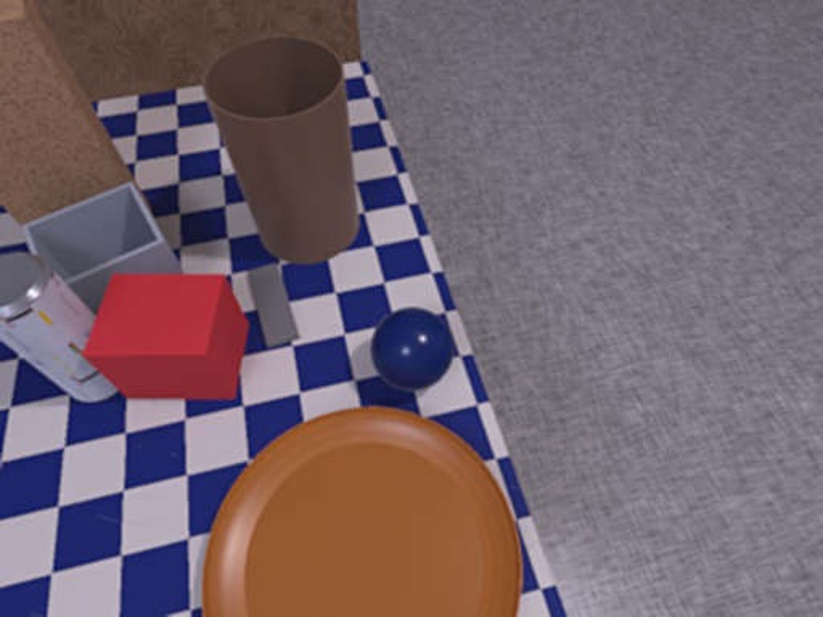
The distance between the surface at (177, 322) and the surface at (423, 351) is 18.1 cm.
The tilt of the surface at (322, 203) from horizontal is 89 deg.
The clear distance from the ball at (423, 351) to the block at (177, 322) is 11.2 cm.
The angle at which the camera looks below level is 57 deg.
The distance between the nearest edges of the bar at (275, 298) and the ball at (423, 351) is 7.3 cm.
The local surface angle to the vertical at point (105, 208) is 0 deg.
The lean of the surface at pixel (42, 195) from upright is 0 deg.
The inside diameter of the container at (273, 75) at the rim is 10.2 cm.
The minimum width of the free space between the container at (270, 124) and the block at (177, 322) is 7.3 cm.
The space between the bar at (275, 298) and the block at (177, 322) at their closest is 1.1 cm.
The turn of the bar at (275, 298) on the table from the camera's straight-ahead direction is 20 deg.
